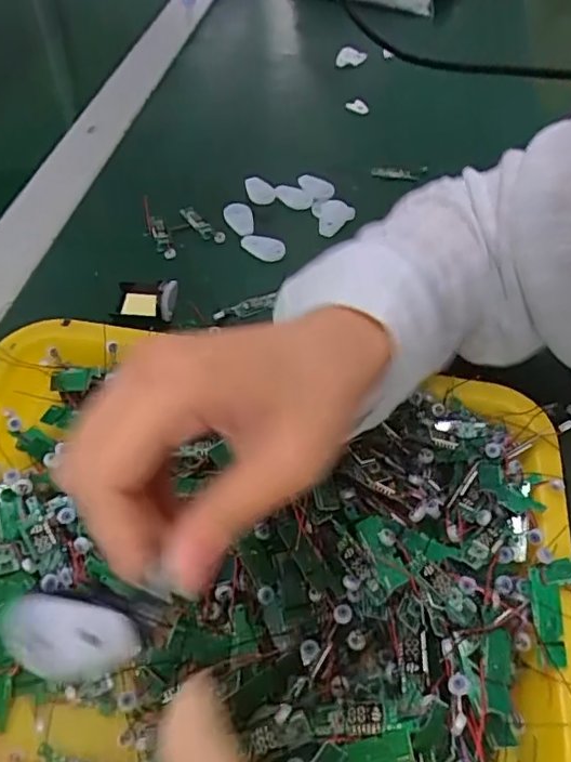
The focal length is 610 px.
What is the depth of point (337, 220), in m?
0.503
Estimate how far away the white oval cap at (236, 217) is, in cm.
49.2
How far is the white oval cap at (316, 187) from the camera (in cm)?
52.5
